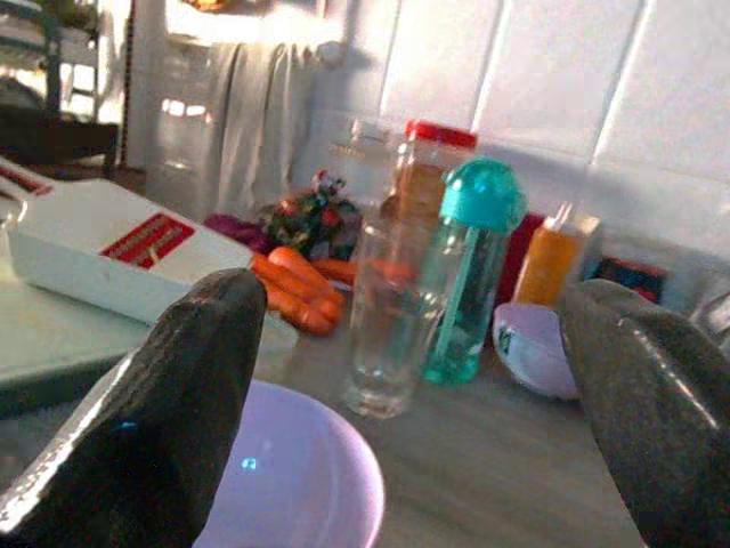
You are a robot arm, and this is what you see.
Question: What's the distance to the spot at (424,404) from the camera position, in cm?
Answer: 39.2 centimeters

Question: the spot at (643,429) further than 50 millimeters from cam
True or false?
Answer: true

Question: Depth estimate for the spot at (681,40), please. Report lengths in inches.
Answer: 21.8 inches

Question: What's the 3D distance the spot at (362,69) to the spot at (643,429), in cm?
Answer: 85.3 centimeters

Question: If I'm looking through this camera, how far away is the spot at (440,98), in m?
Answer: 0.746 meters

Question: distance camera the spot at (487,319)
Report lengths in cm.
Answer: 43.6 centimeters

